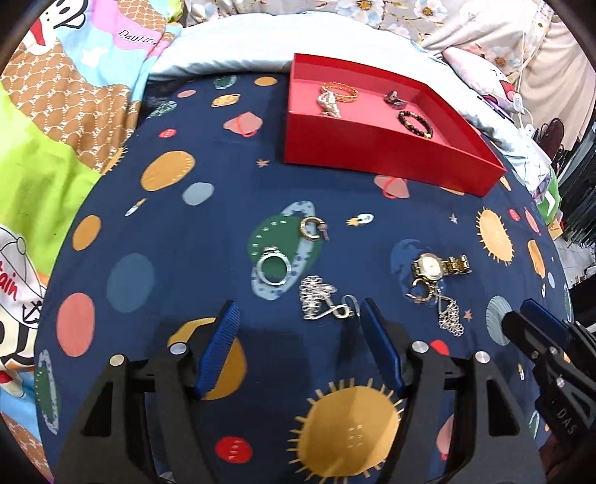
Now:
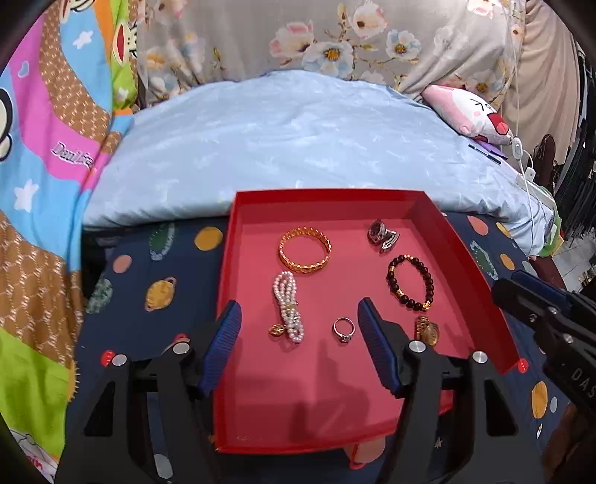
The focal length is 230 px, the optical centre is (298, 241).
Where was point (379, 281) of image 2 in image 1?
[392, 118]
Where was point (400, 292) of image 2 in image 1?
[407, 123]
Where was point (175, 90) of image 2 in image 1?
[215, 16]
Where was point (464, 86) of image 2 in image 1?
[483, 55]
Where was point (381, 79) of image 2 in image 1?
[407, 33]
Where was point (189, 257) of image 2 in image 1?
[249, 88]
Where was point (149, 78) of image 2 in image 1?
[192, 4]
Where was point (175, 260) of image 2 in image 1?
[238, 88]
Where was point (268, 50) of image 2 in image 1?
out of view
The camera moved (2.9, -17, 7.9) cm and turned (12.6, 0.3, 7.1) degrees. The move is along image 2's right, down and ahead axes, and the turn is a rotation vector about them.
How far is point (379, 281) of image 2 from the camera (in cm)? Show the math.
Match in image 1: (392, 118)
Lens distortion: too large to triangulate
Depth: about 22.8 cm
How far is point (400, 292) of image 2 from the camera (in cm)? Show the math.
Match in image 1: (407, 123)
Lens distortion: too large to triangulate
Depth: about 21.2 cm
